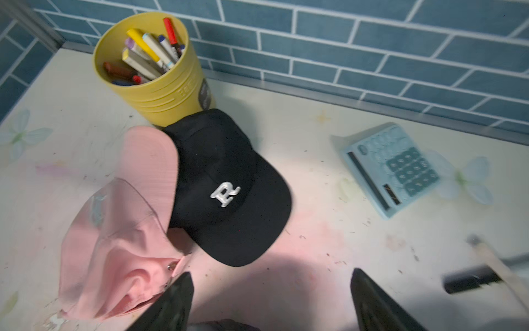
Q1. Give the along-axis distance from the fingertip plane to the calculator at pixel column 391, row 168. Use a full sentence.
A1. Ignoring sideways offset, the calculator at pixel column 391, row 168 is ahead of the fingertips along the tool axis by 22cm.

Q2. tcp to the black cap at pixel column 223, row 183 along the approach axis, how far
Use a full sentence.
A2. The black cap at pixel column 223, row 183 lies ahead of the gripper tips, along the gripper axis, by 15cm.

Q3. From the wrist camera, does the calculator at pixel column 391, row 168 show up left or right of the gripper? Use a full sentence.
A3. From the hand's current position, the calculator at pixel column 391, row 168 is to the right.

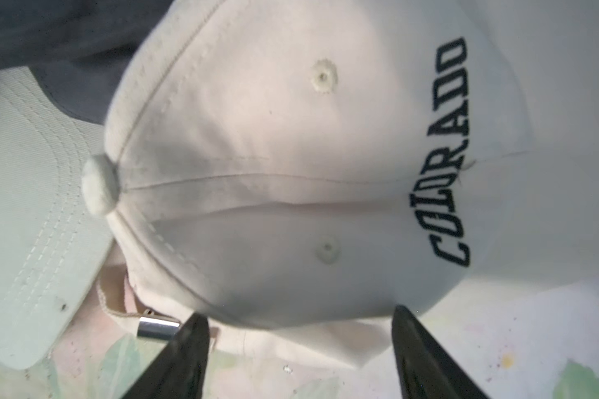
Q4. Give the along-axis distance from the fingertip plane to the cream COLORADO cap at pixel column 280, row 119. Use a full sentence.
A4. Ignoring sideways offset, the cream COLORADO cap at pixel column 280, row 119 is ahead of the fingertips along the tool axis by 3cm.

